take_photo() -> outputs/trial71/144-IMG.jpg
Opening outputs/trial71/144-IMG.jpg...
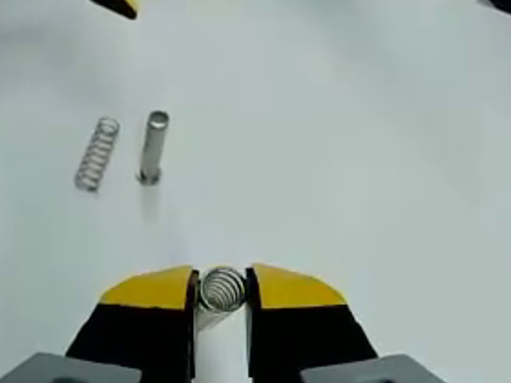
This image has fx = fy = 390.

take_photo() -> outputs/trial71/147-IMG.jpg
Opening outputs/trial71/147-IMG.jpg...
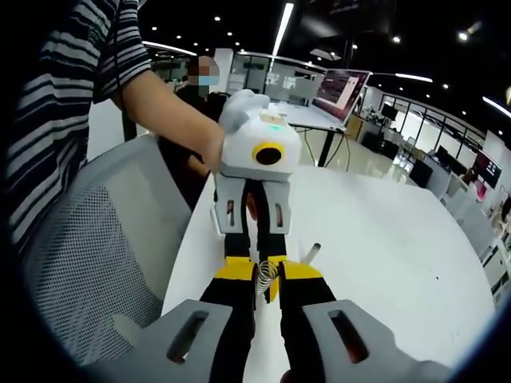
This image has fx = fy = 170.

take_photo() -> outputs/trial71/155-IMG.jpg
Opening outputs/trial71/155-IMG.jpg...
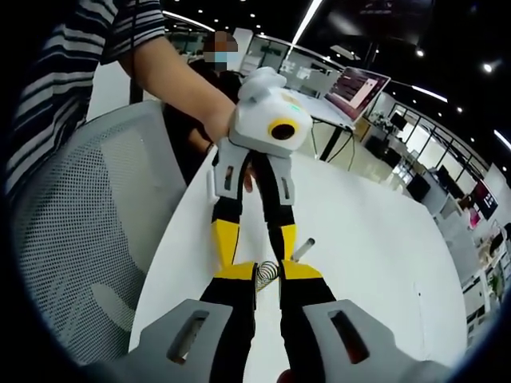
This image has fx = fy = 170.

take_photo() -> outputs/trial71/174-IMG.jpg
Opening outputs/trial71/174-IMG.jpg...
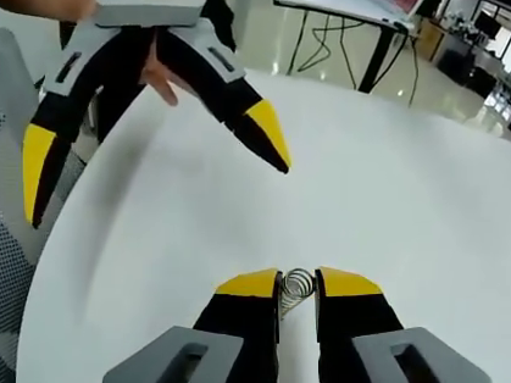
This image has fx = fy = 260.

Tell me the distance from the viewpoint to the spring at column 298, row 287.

Approximately 12.3 centimetres

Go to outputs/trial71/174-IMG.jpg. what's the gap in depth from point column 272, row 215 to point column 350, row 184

Approximately 3.7 centimetres

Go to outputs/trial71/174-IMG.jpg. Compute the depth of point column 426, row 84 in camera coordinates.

Approximately 272.2 centimetres

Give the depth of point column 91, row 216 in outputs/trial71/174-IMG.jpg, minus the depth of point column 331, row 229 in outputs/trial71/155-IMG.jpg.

-12.8 centimetres

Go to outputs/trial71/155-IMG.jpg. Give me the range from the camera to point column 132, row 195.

Approximately 18.2 centimetres

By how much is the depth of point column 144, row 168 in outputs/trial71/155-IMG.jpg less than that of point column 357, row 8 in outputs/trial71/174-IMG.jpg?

13.6 centimetres

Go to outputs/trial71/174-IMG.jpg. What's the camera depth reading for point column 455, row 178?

Approximately 30.4 centimetres

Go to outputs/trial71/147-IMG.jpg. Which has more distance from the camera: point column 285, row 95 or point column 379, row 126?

Point column 285, row 95

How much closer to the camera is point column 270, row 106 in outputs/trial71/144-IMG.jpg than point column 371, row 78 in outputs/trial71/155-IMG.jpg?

11.9 centimetres

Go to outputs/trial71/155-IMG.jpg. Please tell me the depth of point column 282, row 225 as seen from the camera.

Approximately 17.2 centimetres

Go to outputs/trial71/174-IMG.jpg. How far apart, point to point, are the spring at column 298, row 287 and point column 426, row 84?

Approximately 374.9 centimetres

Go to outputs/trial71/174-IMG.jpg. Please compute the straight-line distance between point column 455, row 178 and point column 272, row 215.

Approximately 29.4 centimetres

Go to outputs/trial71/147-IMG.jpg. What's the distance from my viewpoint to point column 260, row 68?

Approximately 400.5 centimetres

